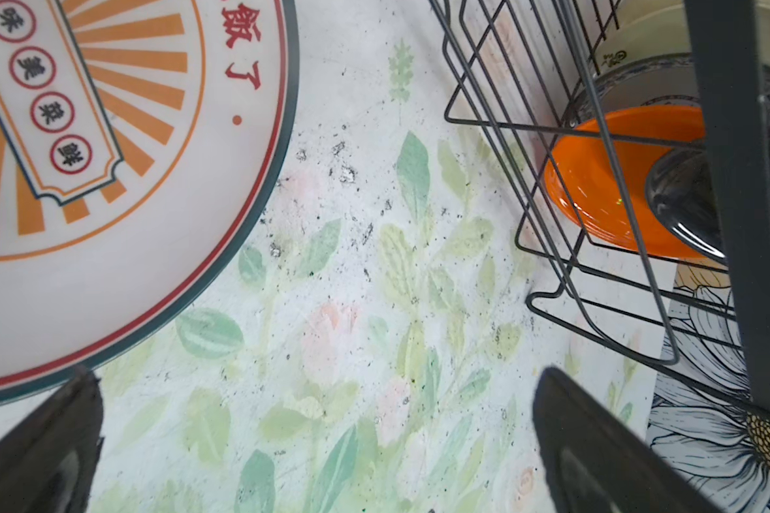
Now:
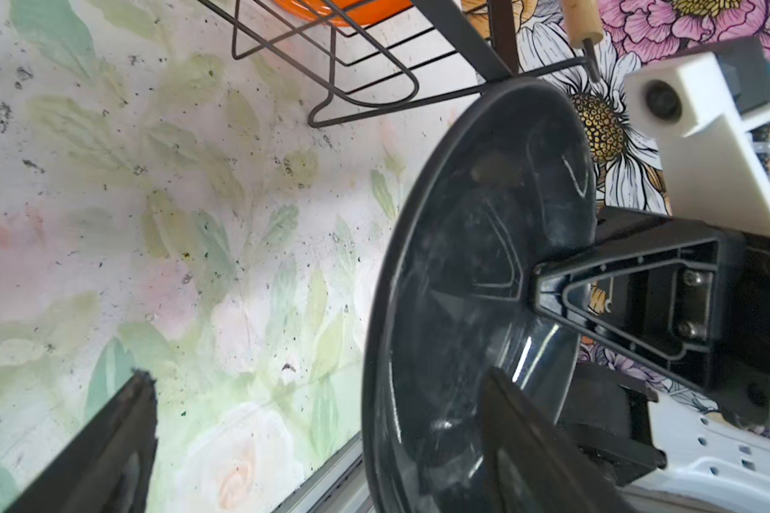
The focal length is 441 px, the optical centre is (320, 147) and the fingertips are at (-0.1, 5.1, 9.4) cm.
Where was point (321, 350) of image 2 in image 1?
[457, 512]
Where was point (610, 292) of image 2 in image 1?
out of view
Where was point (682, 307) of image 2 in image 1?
out of view
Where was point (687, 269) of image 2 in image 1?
out of view
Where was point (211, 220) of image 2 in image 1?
[436, 359]
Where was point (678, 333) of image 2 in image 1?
out of view
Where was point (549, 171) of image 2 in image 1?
out of view
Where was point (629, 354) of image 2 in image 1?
out of view
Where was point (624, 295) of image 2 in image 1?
out of view
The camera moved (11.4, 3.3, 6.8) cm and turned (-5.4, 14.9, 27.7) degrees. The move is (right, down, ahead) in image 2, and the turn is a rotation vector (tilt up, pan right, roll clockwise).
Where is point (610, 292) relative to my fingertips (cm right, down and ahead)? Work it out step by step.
Match in image 1: out of view, so can't triangulate
Estimated depth ~ 20.6 cm
Right of the camera ~ 13.6 cm
Down from the camera ~ 6.3 cm
Offset = (right, down, depth) - fingertips = (13.6, 6.3, 20.6) - (-0.1, 5.1, 9.4) = (13.7, 1.2, 11.2) cm
Between the fingers? no
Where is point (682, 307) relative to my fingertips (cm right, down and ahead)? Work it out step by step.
Match in image 1: out of view, so can't triangulate
Estimated depth ~ 19.2 cm
Right of the camera ~ 15.8 cm
Down from the camera ~ 6.6 cm
Offset = (right, down, depth) - fingertips = (15.8, 6.6, 19.2) - (-0.1, 5.1, 9.4) = (15.9, 1.5, 9.8) cm
Between the fingers? no
